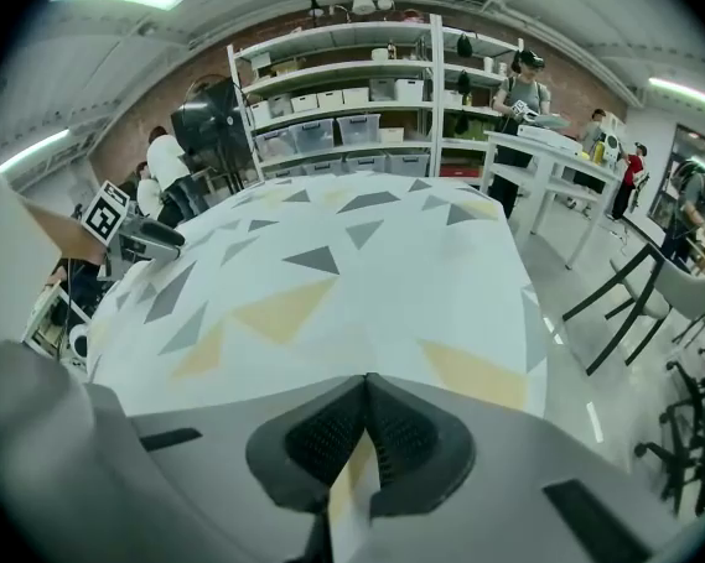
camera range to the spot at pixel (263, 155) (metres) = 1.82
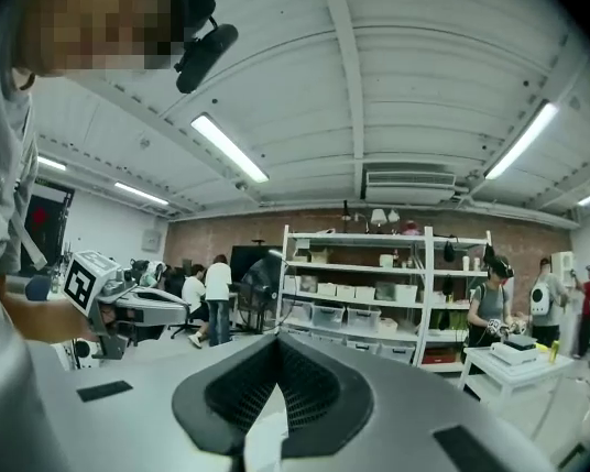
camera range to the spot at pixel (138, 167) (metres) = 2.31
